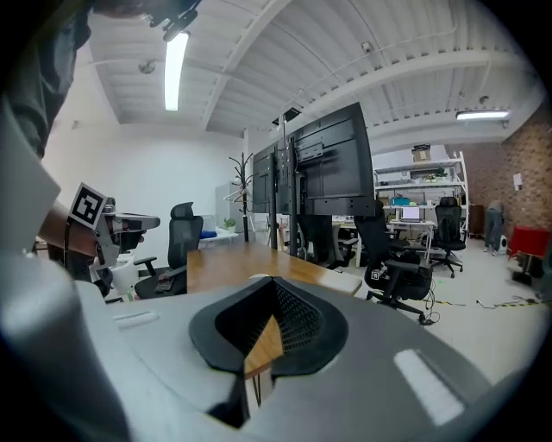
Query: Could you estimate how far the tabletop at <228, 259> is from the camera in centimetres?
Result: Approx. 76 cm.
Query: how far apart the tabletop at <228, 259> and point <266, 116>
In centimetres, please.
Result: Approx. 269 cm.
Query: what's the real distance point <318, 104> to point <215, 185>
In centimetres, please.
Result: Approx. 234 cm.
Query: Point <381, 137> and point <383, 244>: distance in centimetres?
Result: Approx. 297 cm.
